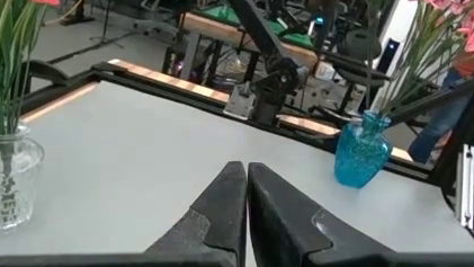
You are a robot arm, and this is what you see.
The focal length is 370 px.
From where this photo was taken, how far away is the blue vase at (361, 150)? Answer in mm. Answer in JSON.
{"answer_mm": 595}

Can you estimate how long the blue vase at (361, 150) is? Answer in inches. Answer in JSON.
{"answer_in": 5.1}

